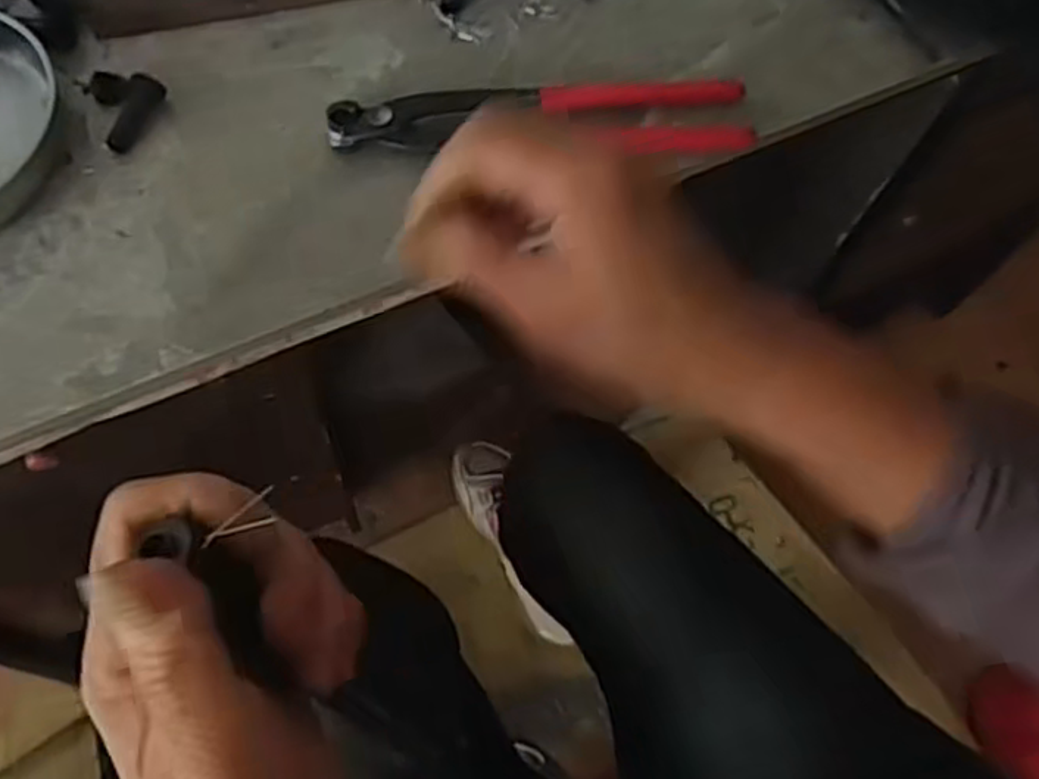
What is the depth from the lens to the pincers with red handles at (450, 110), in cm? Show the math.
Edges: (328, 107), (739, 104)
Real span across the line of sight ≈ 19.3 cm
Span in pixels = √((739 − 328)² + (107 − 104)²) = 411 px
Focal length ≈ 920 px
Depth = focal length × real span / span in pixels = 920 × 19.3 / 411 = 43.2 cm
